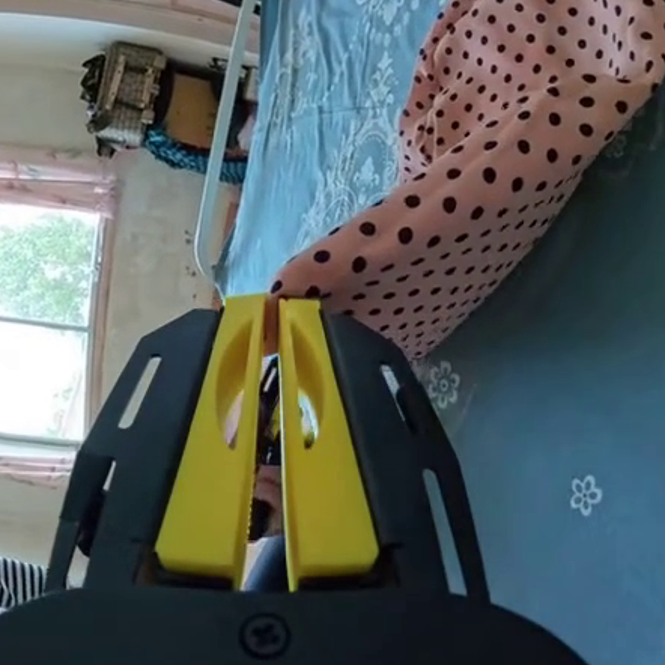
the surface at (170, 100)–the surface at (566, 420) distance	3.21 m
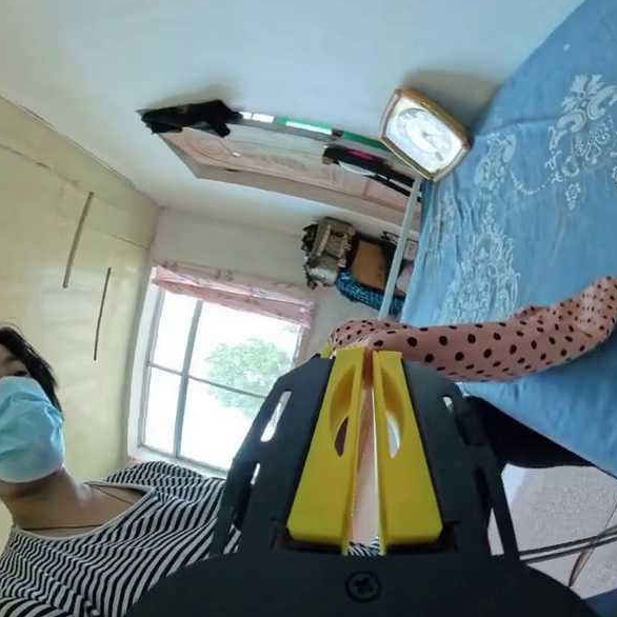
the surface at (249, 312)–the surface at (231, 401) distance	1.61 m
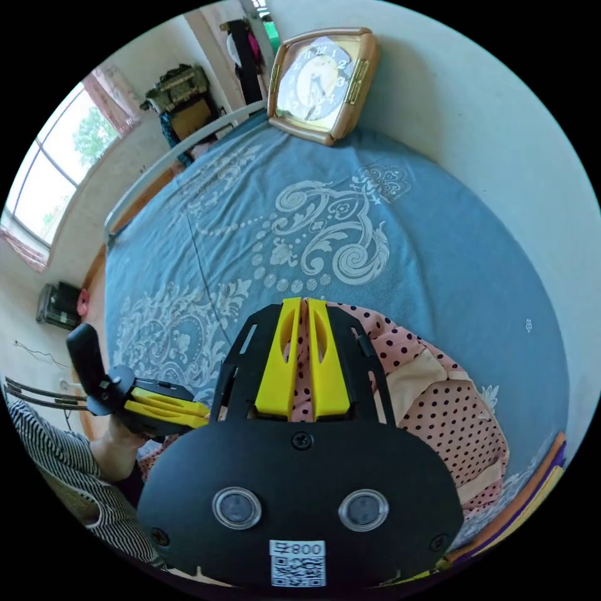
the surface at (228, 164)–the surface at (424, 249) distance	0.69 m
